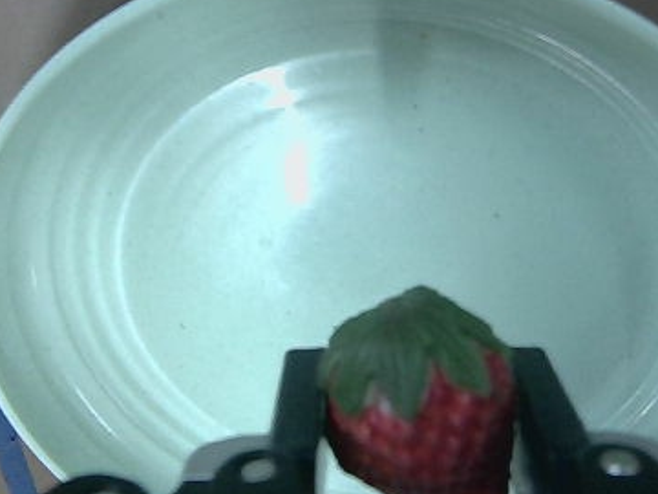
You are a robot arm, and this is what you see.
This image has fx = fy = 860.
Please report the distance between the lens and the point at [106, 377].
23.7 cm

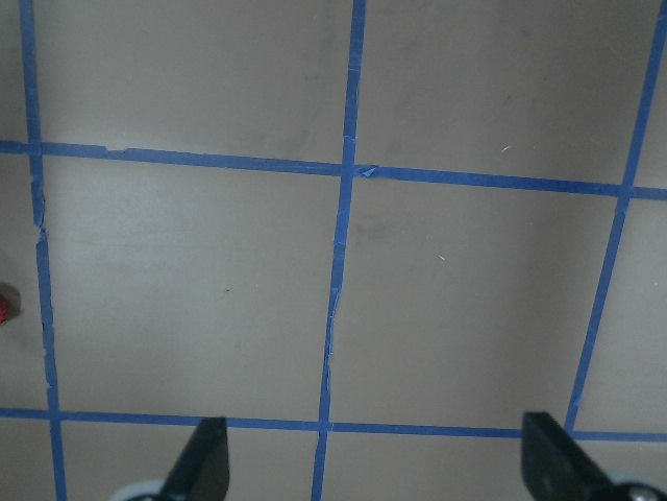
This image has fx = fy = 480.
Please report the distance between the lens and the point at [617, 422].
46.6 cm

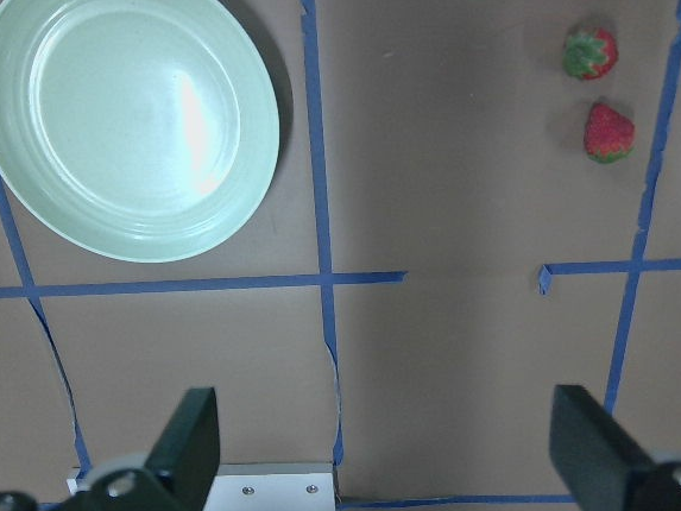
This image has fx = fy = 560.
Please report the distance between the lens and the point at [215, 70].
36.6 cm

